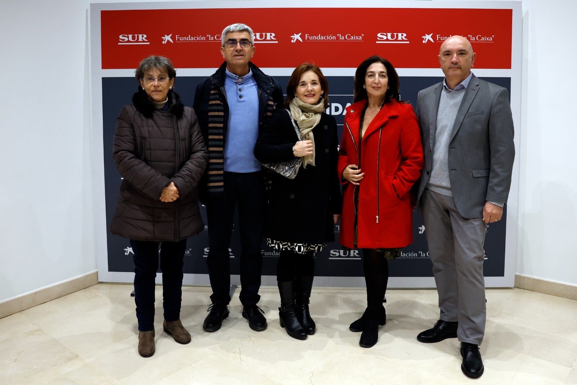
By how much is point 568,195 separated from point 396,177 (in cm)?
197

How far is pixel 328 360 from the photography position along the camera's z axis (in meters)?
2.50

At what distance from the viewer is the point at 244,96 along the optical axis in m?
2.81

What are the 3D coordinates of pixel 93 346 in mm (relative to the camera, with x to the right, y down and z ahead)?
(-1214, 962, 2680)

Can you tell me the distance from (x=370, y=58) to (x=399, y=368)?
70.8 inches

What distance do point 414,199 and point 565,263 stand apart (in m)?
1.82

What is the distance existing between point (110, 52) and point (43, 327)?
7.30ft

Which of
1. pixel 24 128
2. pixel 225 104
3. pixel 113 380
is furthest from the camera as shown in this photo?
pixel 24 128

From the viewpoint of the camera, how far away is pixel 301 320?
2.89 metres

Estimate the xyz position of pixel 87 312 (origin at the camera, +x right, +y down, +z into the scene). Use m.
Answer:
(-1.51, 0.90, 3.22)

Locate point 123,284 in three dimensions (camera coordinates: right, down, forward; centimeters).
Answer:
(-147, 82, 384)

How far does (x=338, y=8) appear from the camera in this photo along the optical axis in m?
3.52

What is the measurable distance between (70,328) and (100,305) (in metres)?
0.41

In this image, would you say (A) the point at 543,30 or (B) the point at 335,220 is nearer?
(B) the point at 335,220

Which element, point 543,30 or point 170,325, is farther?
point 543,30

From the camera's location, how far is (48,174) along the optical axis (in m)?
3.47

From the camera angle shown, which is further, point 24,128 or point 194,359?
point 24,128

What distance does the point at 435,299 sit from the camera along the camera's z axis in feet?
11.4

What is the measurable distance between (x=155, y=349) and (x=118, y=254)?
4.72 ft

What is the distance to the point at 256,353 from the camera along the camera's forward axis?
8.50ft

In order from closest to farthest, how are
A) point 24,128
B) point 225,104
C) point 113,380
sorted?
1. point 113,380
2. point 225,104
3. point 24,128

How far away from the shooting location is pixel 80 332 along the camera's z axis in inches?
114

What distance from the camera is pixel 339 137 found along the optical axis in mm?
3662
